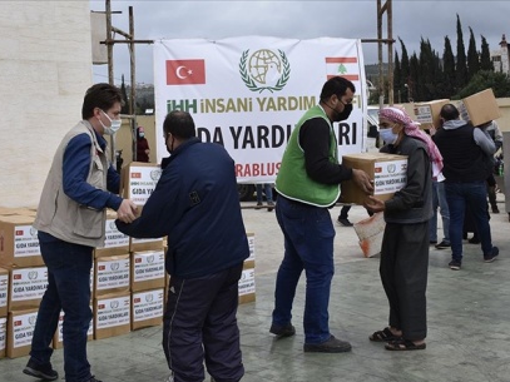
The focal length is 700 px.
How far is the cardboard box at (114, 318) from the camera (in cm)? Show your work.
Edges: (111, 294), (111, 337)
Actual span ≈ 33.3 cm
Span in the image = 337 - 294 = 43 px
Distance = focal length * actual span / span in the image = 700 * 33.3 / 43 = 542.1 cm
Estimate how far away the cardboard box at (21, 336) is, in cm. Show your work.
Edges: (22, 310), (20, 357)
Actual span ≈ 33.5 cm
Span in the image = sqrt((22 - 20)^2 + (357 - 310)^2) = 47 px
Distance = focal length * actual span / span in the image = 700 * 33.5 / 47 = 498.9 cm
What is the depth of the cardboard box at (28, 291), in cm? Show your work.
Edges: (28, 267), (28, 308)
Actual span ≈ 29.6 cm
Span in the image = 308 - 267 = 41 px
Distance = focal length * actual span / span in the image = 700 * 29.6 / 41 = 505.4 cm
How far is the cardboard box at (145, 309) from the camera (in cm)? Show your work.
Edges: (147, 290), (147, 327)
Actual span ≈ 30.0 cm
Span in the image = 327 - 290 = 37 px
Distance = focal length * actual span / span in the image = 700 * 30.0 / 37 = 567.6 cm
